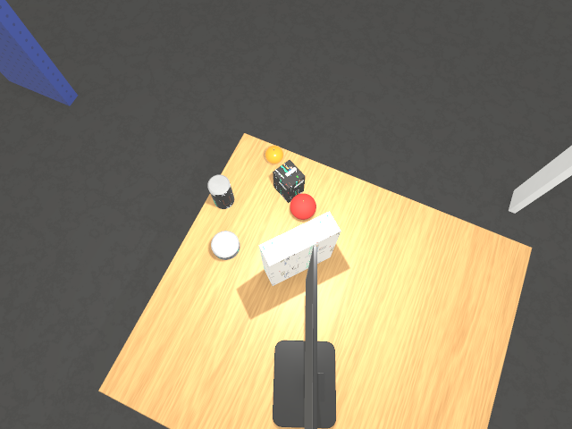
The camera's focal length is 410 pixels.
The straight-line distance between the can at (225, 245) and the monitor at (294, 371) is 40.9 centimetres.
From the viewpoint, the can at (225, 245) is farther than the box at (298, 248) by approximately 23.3 centimetres.
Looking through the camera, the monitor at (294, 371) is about 112.2 centimetres away.
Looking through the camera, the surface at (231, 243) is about 122.5 centimetres away.
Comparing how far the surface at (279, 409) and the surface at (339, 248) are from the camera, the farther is the surface at (339, 248).
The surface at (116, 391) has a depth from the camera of 111.2 centimetres.
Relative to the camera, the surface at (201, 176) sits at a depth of 226.1 centimetres.
